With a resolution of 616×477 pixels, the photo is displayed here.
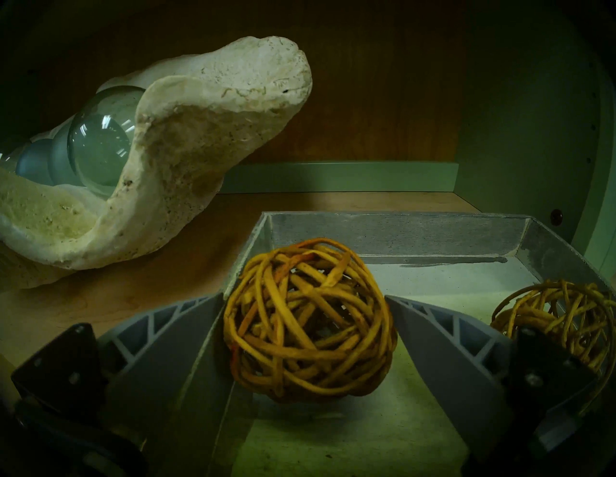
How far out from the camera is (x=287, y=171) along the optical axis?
0.404 meters

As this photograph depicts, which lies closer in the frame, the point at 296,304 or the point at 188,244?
the point at 296,304

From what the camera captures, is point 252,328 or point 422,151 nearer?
point 252,328

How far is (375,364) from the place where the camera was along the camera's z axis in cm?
8.6

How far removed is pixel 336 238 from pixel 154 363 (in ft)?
0.551

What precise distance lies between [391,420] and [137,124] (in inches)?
7.71

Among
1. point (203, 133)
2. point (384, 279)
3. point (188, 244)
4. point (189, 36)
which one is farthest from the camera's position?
point (189, 36)

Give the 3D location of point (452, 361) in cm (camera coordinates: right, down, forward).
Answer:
(4.5, 3.8, 6.4)

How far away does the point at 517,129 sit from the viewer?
0.762ft

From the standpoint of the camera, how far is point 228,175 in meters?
0.412

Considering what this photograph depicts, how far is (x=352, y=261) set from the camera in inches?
4.26

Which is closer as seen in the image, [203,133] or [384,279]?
[203,133]

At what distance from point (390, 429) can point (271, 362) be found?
3.10 inches

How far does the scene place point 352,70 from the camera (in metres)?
0.334

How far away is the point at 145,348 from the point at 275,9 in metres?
0.437

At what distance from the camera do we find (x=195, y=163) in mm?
158

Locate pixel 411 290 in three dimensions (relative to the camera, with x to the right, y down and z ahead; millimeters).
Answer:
(89, 44, 187)

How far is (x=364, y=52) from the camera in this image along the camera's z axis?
0.319 meters

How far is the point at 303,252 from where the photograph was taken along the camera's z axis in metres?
0.109

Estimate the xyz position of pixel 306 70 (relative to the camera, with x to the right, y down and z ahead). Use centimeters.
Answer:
(0.1, -11.0, 14.5)

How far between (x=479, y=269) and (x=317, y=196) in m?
0.262

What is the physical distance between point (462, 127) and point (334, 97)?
222mm

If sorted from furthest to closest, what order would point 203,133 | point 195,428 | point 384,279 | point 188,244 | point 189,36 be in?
point 189,36 > point 188,244 > point 384,279 > point 203,133 > point 195,428
